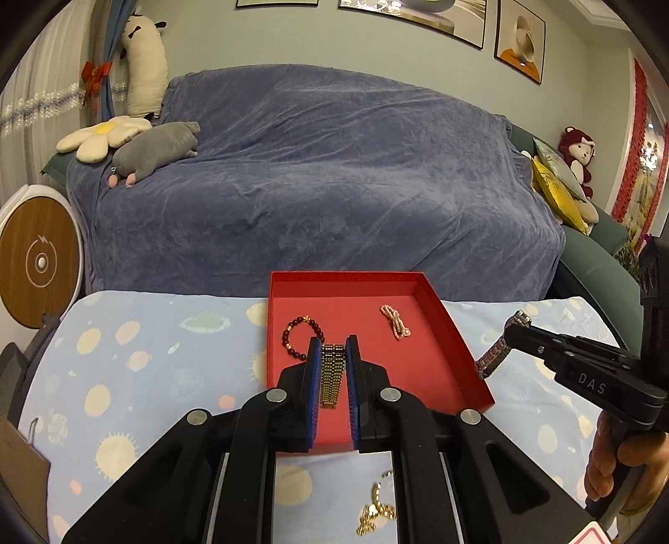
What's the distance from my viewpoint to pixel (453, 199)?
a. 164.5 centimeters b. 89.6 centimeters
b. 89.6 centimeters
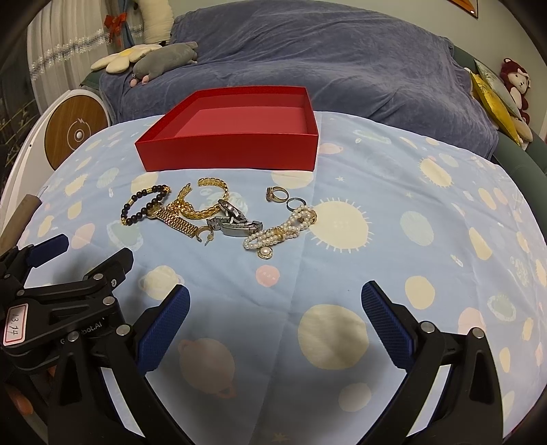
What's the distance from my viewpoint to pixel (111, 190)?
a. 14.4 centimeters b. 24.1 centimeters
b. 24.1 centimeters
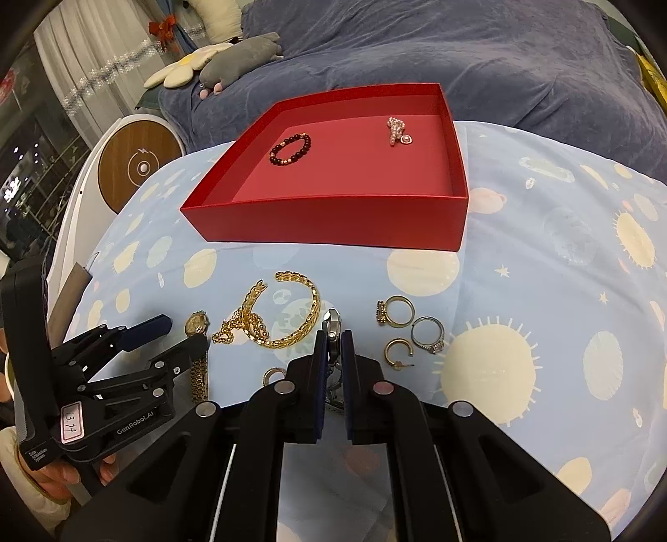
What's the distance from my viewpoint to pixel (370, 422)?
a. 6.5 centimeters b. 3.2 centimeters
a. 6.5 centimeters
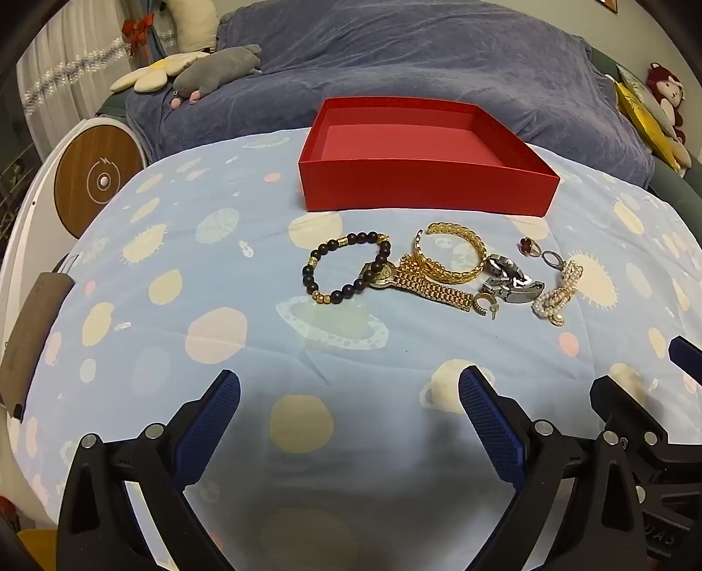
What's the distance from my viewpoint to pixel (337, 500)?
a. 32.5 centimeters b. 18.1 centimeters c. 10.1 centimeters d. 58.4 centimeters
c. 10.1 centimeters
